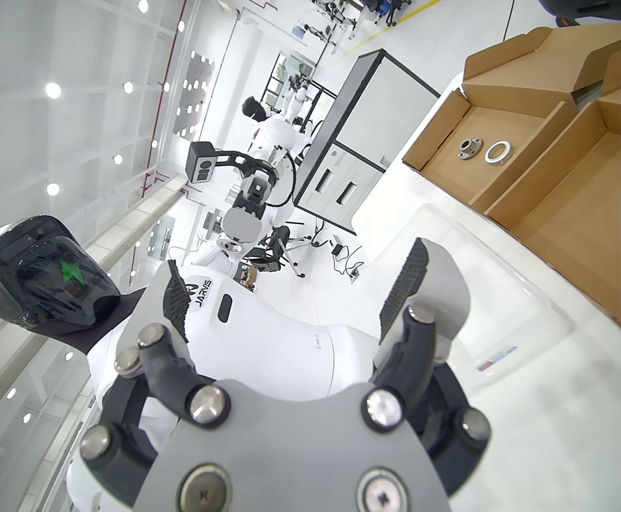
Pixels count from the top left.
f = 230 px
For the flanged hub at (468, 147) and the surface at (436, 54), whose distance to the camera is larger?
surface at (436, 54)
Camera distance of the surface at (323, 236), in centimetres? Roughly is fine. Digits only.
337
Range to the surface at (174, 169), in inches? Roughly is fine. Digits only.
213
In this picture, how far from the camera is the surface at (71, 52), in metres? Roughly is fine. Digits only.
2.53
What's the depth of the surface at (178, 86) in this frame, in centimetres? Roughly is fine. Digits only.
441
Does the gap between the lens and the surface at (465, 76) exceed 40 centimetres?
Yes
